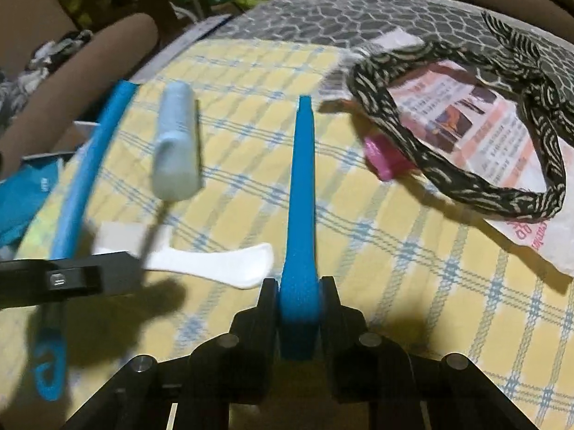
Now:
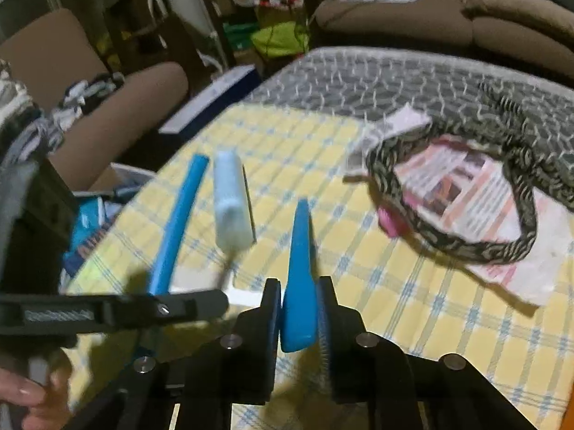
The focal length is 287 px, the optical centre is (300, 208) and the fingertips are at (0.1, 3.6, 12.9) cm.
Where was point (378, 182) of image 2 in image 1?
[364, 102]
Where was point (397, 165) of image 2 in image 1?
[389, 86]
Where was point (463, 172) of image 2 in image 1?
[471, 106]
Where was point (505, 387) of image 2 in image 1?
[532, 388]
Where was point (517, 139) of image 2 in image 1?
[536, 73]
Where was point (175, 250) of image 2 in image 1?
[83, 200]
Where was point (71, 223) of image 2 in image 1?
out of view
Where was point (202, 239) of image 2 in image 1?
[142, 187]
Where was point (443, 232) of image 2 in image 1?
[458, 169]
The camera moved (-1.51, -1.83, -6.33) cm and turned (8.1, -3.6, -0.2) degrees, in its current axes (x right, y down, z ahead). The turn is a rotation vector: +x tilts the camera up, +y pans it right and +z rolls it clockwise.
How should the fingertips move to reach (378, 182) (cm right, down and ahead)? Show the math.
In image 1: (364, 102)
Lens distortion: too large to triangulate
Depth ≈ 21.8 cm
Right of the camera ≈ 6.1 cm
Down from the camera ≈ -2.0 cm
From the fingertips = (right, down, depth) - fingertips = (6.1, -2.0, 21.8) - (0.1, 3.6, 12.9) = (6.0, -5.6, 8.9) cm
If I closed now, would that point be between the fingertips? no
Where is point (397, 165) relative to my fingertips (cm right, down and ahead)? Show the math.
In image 1: (389, 86)
Lens distortion: too large to triangulate
Depth ≈ 24.4 cm
Right of the camera ≈ 8.7 cm
Down from the camera ≈ -3.9 cm
From the fingertips = (right, down, depth) - fingertips = (8.7, -3.9, 24.4) - (0.1, 3.6, 12.9) = (8.6, -7.5, 11.5) cm
If I closed now, would that point be between the fingertips? no
